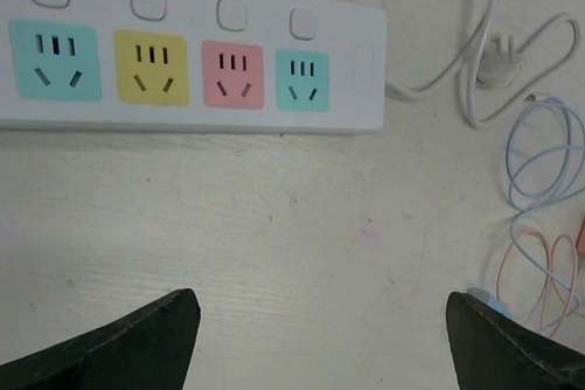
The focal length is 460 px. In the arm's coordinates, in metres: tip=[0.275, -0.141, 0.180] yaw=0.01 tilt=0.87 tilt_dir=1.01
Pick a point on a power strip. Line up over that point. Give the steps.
Power strip: at (147, 48)
Going straight down, the gripper lands at: (189, 237)
Offset right in the picture ~ -0.024 m
Offset up in the picture ~ 0.101 m
Picture right, in the arm's axes = (cos(yaw), sin(yaw)) = (cos(0.01), sin(0.01)) = (1.000, 0.010)
Picture up, in the arm's axes = (-sin(yaw), cos(yaw)) = (-0.010, 1.000)
Move = offset right * picture right + offset up * picture up = -0.024 * (1.000, 0.010) + 0.101 * (-0.010, 1.000) = (-0.025, 0.101) m
Goal = tip + move = (0.275, -0.141) + (-0.025, 0.101) = (0.250, -0.040) m
Distance to move = sqrt((-0.025)**2 + 0.101**2) = 0.104 m
Lined up to begin with (within 0.02 m)? 0.104 >= 0.02, so no
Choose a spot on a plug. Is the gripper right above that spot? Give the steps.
Plug: at (500, 68)
Going straight down, the gripper lands at: (189, 237)
Offset right in the picture ~ 0.237 m
Offset up in the picture ~ 0.119 m
Picture right, in the arm's axes = (cos(yaw), sin(yaw)) = (cos(0.01), sin(0.01)) = (1.000, 0.010)
Picture up, in the arm's axes = (-sin(yaw), cos(yaw)) = (-0.010, 1.000)
Move = offset right * picture right + offset up * picture up = 0.237 * (1.000, 0.010) + 0.119 * (-0.010, 1.000) = (0.236, 0.121) m
Goal = tip + move = (0.275, -0.141) + (0.236, 0.121) = (0.511, -0.020) m
Distance to move = sqrt(0.236**2 + 0.121**2) = 0.265 m
Lined up (within 0.02 m)? 0.265 >= 0.02, so no
